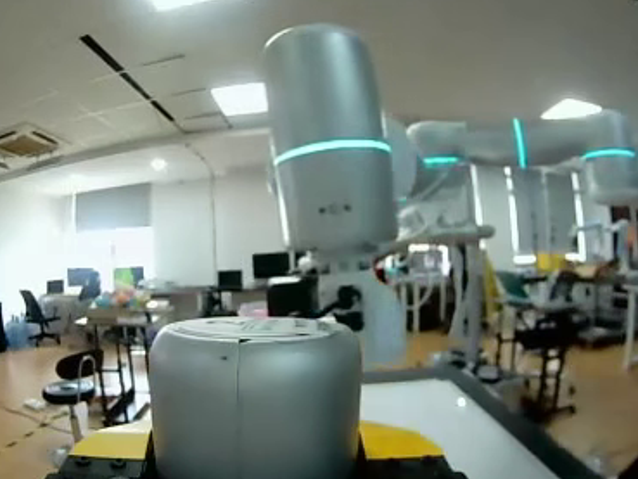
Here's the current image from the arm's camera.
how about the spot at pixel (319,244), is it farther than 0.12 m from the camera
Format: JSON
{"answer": true}
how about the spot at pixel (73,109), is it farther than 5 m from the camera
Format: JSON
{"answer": false}
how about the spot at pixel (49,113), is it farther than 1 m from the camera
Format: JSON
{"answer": true}
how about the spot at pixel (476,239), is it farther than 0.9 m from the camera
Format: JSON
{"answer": true}
